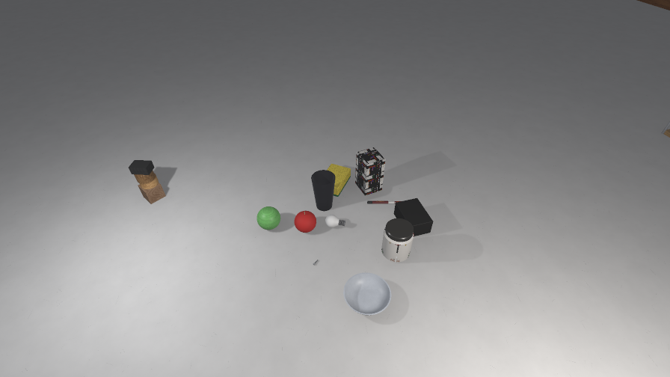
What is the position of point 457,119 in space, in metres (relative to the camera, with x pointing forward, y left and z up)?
(1.460, -0.509, 0.288)

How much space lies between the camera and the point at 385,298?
0.828m

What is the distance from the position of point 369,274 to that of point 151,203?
2.337 feet

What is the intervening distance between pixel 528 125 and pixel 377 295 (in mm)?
1031

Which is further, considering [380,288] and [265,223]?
[265,223]

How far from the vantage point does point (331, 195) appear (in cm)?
102.9

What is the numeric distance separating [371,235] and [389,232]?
4.96 inches

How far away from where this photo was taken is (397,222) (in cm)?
89.6

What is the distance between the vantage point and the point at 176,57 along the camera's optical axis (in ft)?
6.453

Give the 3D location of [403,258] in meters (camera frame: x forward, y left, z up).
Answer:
(0.909, -0.177, -0.181)

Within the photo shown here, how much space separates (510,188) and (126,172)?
50.70 inches

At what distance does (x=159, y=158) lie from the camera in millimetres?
1264

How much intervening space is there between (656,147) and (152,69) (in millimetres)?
2269

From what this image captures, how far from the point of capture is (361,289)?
0.856 m

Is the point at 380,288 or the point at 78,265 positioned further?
the point at 78,265

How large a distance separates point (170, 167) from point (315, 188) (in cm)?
57.5

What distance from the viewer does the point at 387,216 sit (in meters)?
1.045

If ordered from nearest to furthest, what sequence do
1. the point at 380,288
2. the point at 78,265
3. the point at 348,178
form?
the point at 380,288 < the point at 78,265 < the point at 348,178

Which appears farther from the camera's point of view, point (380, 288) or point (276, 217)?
point (276, 217)

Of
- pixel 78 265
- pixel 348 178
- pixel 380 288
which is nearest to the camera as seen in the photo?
pixel 380 288

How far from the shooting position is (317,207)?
106.7 centimetres

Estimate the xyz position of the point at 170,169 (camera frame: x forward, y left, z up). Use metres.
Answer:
(1.218, 0.570, 0.066)

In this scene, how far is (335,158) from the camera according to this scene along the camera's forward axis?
1263mm
